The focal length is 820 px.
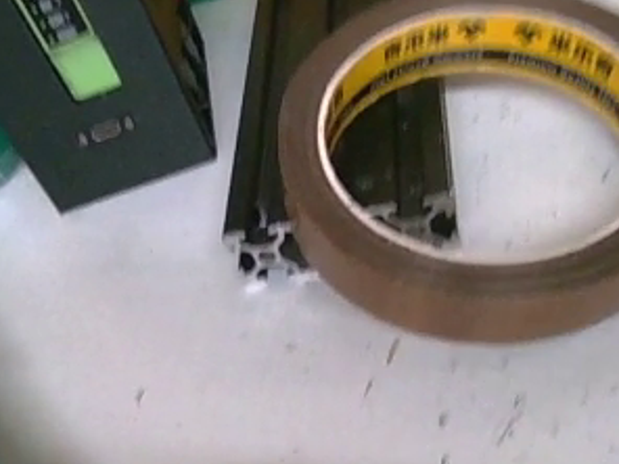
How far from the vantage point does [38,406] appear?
0.730 feet

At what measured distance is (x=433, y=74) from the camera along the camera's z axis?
0.239 metres

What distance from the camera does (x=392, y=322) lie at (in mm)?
192

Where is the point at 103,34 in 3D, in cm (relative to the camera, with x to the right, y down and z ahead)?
(-5.9, -5.6, 23.8)

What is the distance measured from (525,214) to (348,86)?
0.058m

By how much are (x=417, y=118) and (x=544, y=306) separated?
75 millimetres

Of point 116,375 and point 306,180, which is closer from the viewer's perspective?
point 306,180

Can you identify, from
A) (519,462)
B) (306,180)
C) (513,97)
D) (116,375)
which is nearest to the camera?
(519,462)

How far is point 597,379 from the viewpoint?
0.602 ft

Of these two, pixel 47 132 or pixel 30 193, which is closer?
pixel 47 132

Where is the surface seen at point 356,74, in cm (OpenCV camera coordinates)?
(1.2, -4.0, 22.2)

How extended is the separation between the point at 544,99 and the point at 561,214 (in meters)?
0.046

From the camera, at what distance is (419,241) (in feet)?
0.696

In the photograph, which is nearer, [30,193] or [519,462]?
[519,462]

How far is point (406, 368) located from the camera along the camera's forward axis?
0.199 m

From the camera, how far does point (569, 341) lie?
192 mm

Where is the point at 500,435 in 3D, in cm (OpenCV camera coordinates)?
(4.2, 4.5, 18.0)

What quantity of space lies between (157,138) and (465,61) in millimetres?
97

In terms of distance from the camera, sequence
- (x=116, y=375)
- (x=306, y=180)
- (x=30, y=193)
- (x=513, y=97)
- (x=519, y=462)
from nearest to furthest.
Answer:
(x=519, y=462), (x=306, y=180), (x=116, y=375), (x=513, y=97), (x=30, y=193)

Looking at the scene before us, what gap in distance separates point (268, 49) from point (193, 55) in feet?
0.105

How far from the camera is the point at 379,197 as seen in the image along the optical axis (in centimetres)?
21.2

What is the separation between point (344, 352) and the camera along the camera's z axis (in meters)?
0.208

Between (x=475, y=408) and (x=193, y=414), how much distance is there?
71 millimetres
